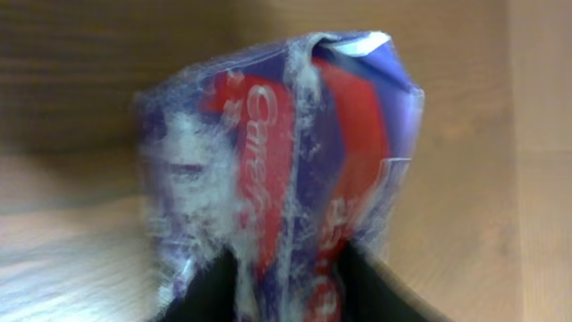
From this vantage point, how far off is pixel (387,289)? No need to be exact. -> 6 centimeters
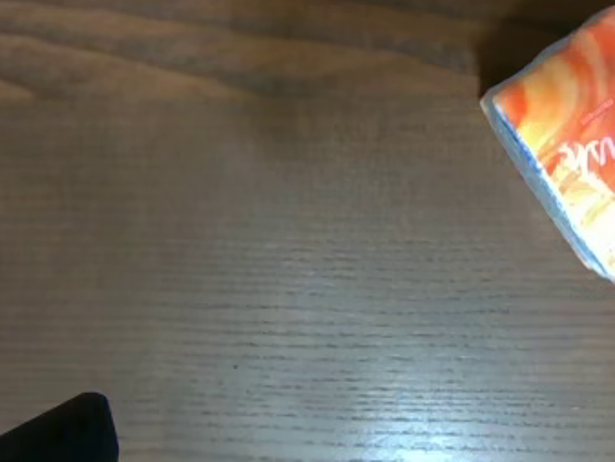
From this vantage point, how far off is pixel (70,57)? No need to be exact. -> 22 centimeters
